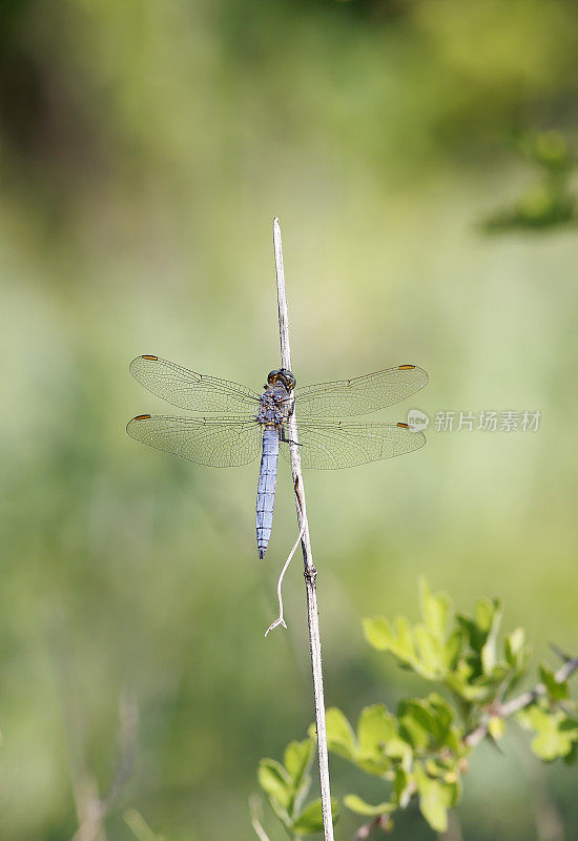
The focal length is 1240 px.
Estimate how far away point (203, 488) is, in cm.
41.5
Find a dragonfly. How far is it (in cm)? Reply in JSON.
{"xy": [269, 423], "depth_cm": 31.1}
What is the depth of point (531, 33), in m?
0.456
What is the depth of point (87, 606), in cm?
39.3
